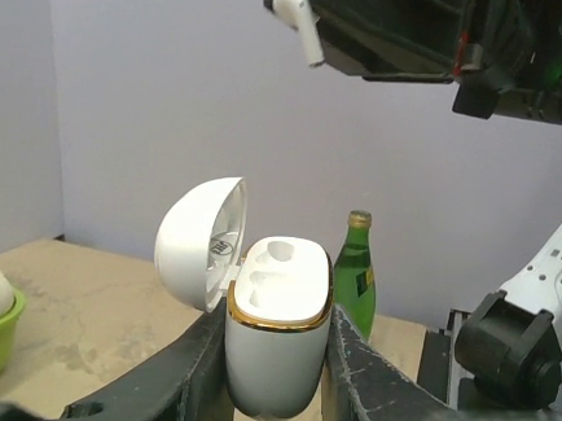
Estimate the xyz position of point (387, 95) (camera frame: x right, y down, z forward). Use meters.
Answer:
(0.153, -0.164, 0.721)

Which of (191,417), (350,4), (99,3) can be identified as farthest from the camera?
(99,3)

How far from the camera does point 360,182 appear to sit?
76.5 cm

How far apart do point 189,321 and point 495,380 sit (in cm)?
40.7

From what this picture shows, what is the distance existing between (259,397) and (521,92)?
30.2 cm

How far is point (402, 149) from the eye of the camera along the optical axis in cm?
73.2

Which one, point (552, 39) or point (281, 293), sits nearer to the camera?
point (281, 293)

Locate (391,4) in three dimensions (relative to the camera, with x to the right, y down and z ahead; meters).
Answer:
(0.043, -0.080, 0.197)

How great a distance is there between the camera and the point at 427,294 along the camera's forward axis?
769mm

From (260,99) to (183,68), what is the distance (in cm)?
14.3

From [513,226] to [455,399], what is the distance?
273 millimetres

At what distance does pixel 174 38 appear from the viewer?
824 mm

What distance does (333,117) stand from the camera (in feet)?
2.486

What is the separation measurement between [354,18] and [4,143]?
0.814m

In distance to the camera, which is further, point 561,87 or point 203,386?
point 561,87

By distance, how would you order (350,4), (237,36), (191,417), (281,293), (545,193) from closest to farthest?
1. (191,417)
2. (281,293)
3. (350,4)
4. (545,193)
5. (237,36)

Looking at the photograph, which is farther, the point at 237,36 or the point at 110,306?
the point at 237,36

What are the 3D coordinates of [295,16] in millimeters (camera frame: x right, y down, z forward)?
(5, -65, 173)

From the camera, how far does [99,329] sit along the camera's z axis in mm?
652

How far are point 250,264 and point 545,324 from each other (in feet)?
1.273

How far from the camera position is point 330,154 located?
2.533ft

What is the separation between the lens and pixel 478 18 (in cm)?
22.3

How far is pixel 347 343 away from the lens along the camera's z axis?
107 millimetres
